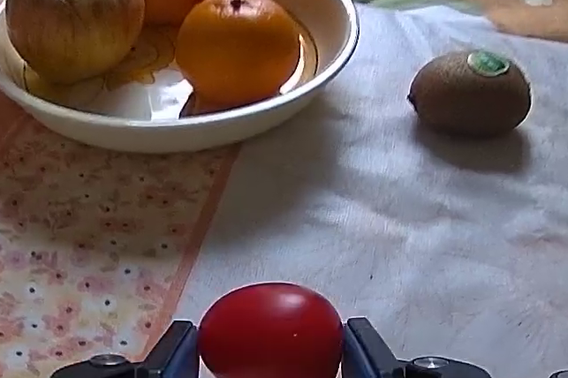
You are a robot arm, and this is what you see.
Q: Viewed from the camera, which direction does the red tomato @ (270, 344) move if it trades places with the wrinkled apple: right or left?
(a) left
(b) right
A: a
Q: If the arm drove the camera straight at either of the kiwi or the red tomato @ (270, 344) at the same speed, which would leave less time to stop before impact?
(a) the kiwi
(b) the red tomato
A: b
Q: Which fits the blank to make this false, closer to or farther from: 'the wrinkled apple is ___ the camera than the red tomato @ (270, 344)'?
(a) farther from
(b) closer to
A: b
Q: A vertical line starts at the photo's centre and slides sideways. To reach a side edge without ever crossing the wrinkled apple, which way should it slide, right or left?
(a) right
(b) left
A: a
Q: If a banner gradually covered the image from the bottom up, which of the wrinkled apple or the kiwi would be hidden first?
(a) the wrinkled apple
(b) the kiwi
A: b
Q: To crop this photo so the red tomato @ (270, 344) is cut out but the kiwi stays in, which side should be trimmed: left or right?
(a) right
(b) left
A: b
